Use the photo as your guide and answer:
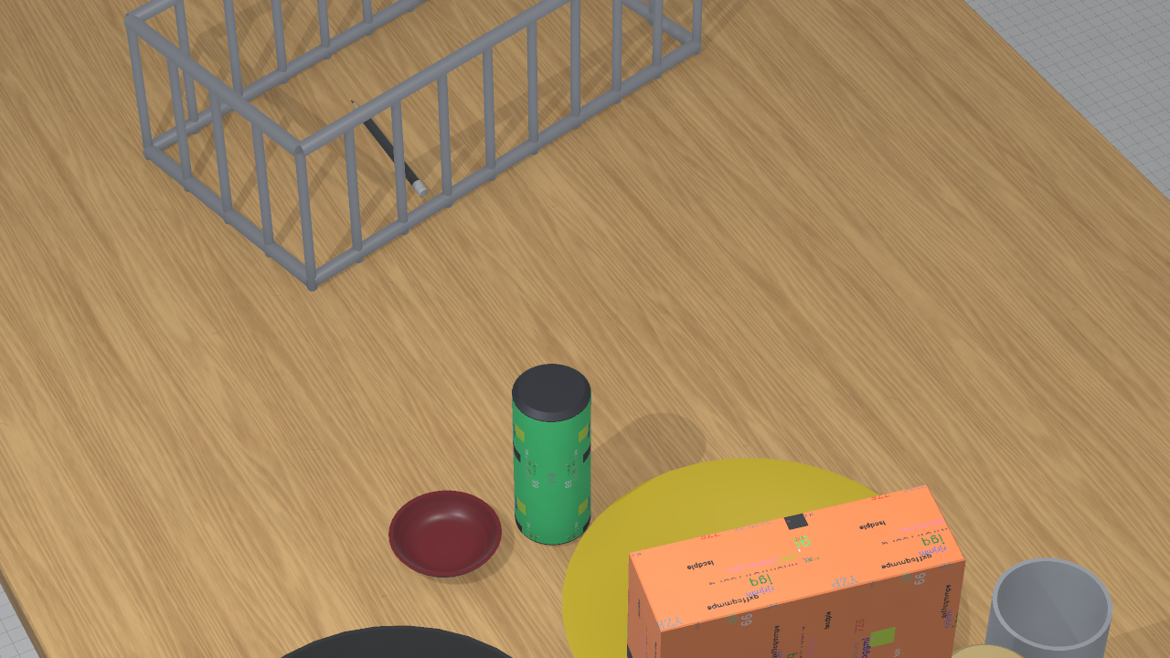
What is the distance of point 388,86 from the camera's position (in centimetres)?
232.1

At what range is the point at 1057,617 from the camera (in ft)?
6.081

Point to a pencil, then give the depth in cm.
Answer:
(388, 149), 225.6 cm

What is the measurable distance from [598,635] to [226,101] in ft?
1.638

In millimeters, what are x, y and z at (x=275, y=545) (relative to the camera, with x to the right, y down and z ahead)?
(-215, 150, 1976)

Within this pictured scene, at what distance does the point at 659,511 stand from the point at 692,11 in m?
0.568

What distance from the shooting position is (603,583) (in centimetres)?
193.7

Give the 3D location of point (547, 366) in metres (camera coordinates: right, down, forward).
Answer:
(-0.025, 0.025, 1.911)

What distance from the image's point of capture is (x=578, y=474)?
6.330 feet

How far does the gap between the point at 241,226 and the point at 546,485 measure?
397 millimetres

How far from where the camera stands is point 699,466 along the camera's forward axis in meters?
2.007

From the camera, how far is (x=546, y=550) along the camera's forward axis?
1973 millimetres

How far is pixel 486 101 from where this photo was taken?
2.183 m

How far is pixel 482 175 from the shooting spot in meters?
2.227

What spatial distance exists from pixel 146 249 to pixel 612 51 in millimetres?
402

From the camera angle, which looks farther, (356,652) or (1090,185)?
(1090,185)

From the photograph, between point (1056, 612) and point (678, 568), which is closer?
point (678, 568)
